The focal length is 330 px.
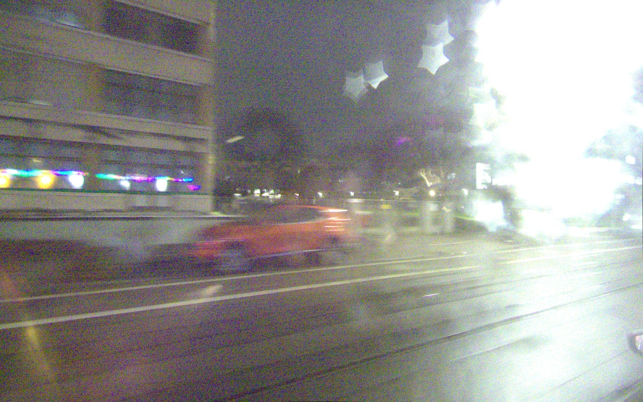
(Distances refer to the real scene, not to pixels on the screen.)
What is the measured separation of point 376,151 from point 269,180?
20.1 metres

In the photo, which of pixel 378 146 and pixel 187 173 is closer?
pixel 187 173

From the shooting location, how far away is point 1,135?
16344 millimetres

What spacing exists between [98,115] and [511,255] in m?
20.8

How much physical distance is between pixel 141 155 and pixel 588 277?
21170mm

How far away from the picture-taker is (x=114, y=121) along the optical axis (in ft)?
60.7

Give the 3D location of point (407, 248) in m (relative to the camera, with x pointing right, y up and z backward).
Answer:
(3.15, -1.65, -12.47)

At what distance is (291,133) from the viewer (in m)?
42.2

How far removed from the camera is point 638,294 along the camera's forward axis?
5.84 meters

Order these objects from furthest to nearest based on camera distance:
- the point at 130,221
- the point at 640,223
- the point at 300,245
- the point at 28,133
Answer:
the point at 640,223
the point at 28,133
the point at 130,221
the point at 300,245

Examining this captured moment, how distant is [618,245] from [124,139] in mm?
24795

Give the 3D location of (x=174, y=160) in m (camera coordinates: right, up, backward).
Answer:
(-9.19, 2.51, -20.36)

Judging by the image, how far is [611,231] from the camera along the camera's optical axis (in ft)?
69.2

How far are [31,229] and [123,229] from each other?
2.37 meters

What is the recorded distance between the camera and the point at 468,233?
57.9 feet

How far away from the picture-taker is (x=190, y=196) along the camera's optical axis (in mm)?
20627

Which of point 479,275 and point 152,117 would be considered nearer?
point 479,275

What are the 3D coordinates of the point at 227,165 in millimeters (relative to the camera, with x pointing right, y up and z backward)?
(-16816, 6306, -57791)

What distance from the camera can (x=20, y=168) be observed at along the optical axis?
54.7 feet

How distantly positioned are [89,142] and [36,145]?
7.94ft

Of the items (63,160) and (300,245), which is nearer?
(300,245)

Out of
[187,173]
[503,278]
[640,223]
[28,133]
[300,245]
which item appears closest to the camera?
[503,278]

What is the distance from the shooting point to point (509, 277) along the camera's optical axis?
7.30 m
